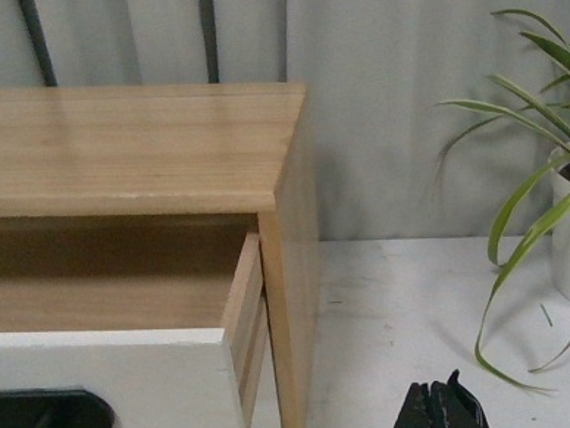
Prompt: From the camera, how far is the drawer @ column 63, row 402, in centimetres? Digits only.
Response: 24.4

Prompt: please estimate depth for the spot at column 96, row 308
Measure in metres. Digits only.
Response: 0.381

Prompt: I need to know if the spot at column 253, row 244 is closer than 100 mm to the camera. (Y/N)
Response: N

